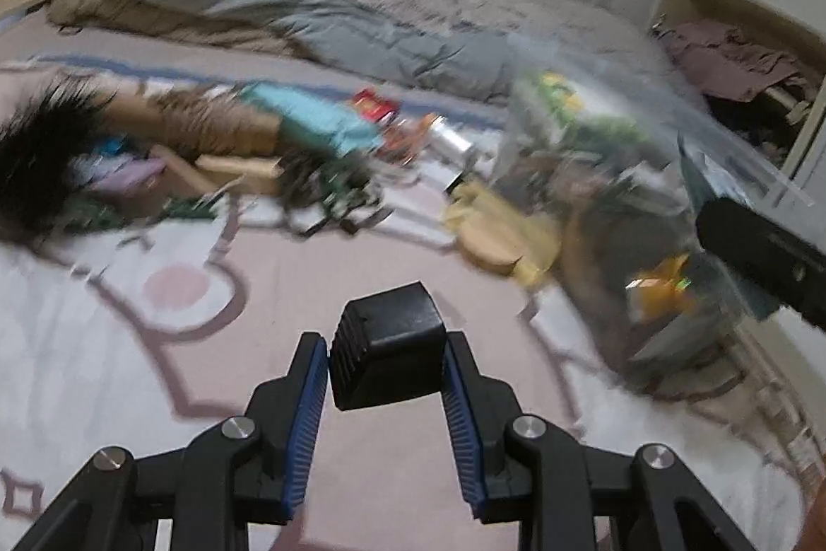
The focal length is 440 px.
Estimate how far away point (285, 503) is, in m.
0.066
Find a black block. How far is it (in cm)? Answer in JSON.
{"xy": [388, 346], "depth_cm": 10.5}
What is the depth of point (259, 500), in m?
0.065
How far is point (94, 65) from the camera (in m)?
0.480
